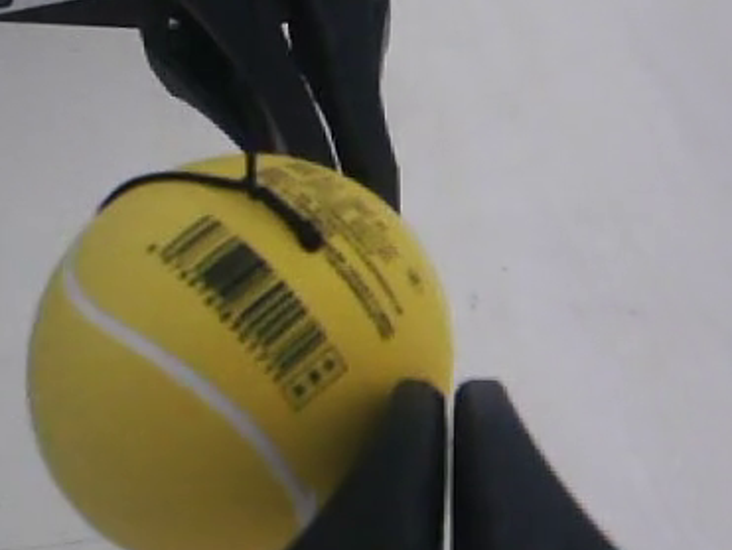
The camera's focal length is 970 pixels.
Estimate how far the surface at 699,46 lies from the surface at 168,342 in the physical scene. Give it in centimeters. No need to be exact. About 49 cm.
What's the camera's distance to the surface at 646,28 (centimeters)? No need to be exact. About 55 cm.
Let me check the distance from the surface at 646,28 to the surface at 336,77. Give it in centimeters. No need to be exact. About 43 cm.
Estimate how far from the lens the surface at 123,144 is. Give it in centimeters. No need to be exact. About 46 cm.
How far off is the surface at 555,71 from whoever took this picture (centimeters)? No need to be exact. About 51 cm.
